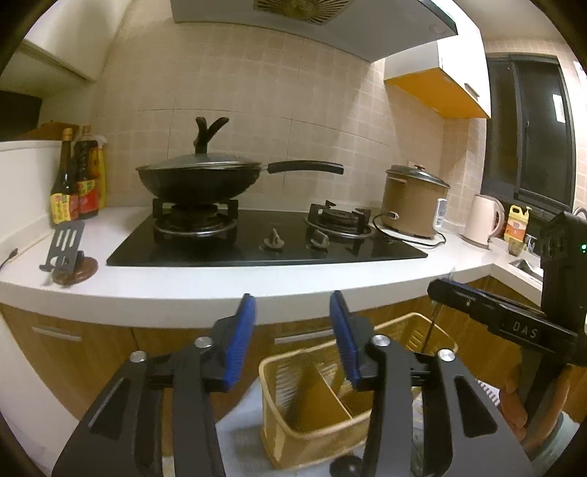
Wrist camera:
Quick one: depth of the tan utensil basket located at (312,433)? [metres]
I'd say 0.099 m.
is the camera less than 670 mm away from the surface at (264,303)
yep
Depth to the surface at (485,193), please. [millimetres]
Roughly 1066 mm.
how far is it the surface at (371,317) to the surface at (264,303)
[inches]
Around 9.4 in.
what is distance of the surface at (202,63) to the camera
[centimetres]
I'd estimate 58.0 cm.
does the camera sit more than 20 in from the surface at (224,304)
nope
